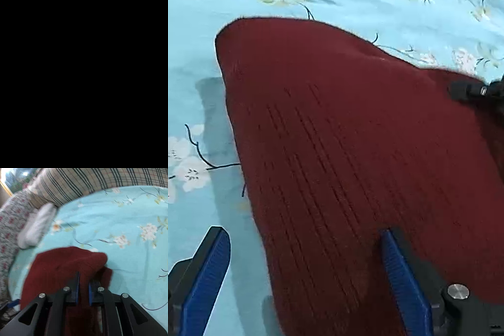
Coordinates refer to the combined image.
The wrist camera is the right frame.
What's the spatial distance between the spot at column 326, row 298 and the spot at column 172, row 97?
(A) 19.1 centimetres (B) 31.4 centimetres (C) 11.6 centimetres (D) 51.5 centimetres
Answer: A
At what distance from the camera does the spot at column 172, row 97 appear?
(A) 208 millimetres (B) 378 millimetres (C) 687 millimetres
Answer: A
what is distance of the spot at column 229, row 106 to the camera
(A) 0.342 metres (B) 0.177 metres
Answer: B
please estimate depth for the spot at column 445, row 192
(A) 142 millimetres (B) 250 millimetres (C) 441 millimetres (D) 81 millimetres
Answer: A
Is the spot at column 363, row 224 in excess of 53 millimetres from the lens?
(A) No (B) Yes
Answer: B
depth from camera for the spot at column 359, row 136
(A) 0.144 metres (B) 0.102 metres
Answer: A
